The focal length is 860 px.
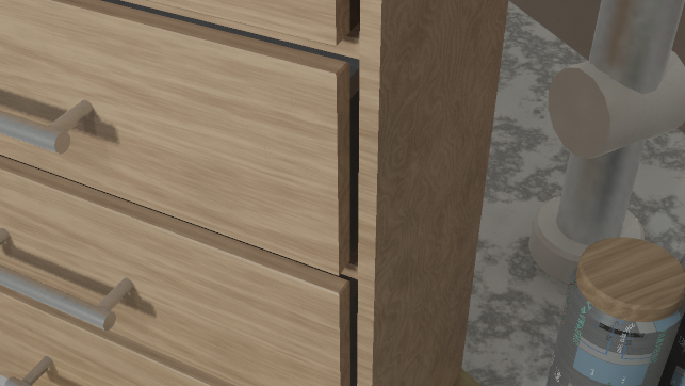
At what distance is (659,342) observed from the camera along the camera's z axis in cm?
56.7

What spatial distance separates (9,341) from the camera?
63.6cm

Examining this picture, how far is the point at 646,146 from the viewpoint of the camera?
93.7 centimetres

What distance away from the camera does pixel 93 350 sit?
57.9cm

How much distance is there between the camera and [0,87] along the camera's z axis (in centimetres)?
45.6

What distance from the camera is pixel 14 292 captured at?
1.961 ft

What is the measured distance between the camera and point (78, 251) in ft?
1.686

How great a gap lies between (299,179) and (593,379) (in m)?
0.312

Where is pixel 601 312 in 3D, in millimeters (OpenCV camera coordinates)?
(168, 78, 565)

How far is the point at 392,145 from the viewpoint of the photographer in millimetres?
387

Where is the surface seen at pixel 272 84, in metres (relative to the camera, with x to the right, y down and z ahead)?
(-0.030, -0.046, 0.363)

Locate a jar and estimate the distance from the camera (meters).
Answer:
[614,340], 0.566 meters

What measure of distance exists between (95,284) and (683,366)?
16.81 inches
